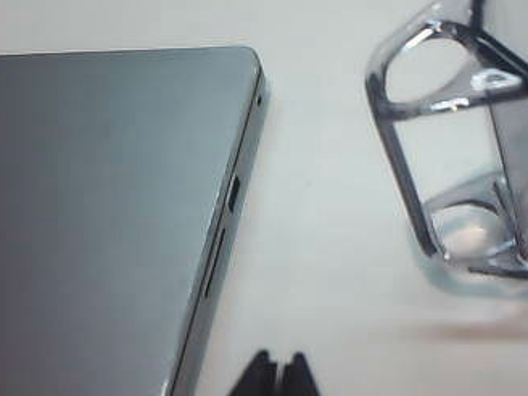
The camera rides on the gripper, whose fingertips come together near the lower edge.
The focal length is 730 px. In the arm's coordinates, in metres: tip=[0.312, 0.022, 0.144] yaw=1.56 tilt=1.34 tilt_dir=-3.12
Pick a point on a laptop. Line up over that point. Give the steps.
Laptop: at (21, 247)
Where the gripper would land: below the picture
Offset right in the picture ≈ -0.124 m
Offset up in the picture ≈ 0.099 m
Picture right, in the arm's axes = (cos(yaw), sin(yaw)) = (cos(1.56), sin(1.56)) = (0.011, 1.000)
Picture up, in the arm's axes = (-sin(yaw), cos(yaw)) = (-1.000, 0.011)
Move = offset right × picture right + offset up × picture up = -0.124 × (0.011, 1.000) + 0.099 × (-1.000, 0.011) = (-0.100, -0.123) m
Target = tip + move = (0.312, 0.022) + (-0.100, -0.123) = (0.212, -0.101) m
Distance to move = √((-0.100)² + (-0.123)²) = 0.159 m
Already lined up (within 0.02 m)? 0.159 ≥ 0.02, so no
